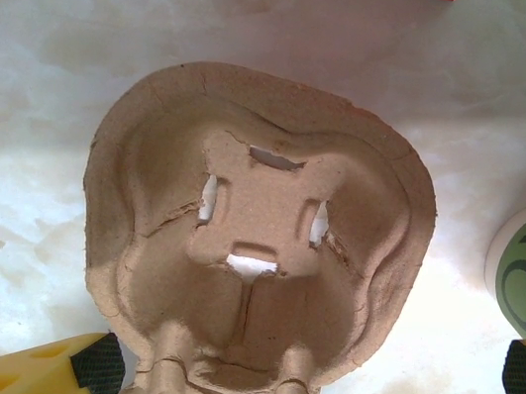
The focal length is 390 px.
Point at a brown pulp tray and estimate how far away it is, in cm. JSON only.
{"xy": [258, 231], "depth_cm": 16.6}
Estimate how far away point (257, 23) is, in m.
0.147
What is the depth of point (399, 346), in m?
0.191
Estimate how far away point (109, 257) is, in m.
0.118
